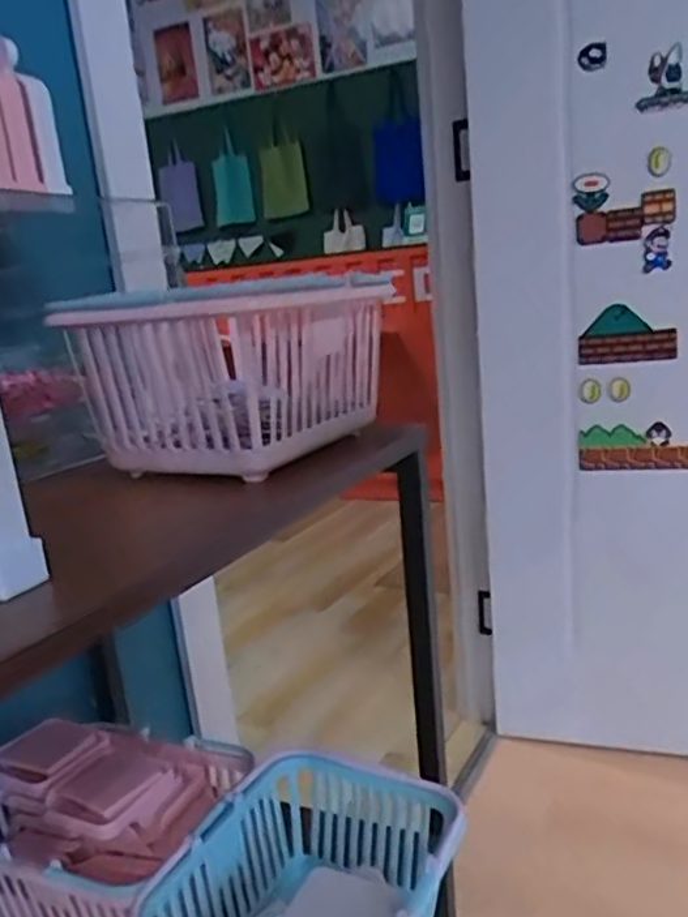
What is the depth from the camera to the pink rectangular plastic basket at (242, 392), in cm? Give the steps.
Edge pixels: (45, 321), (395, 288)
Physical size parallel to the image plane: about 18.2 cm
Size in pixels = sqrt((395 - 45)^2 + (321 - 288)^2) = 352 px
Focal length: about 770 px
Distance from the camera = focal length * physical size / size in pixels = 770 * 18.2 / 352 = 39.8 cm
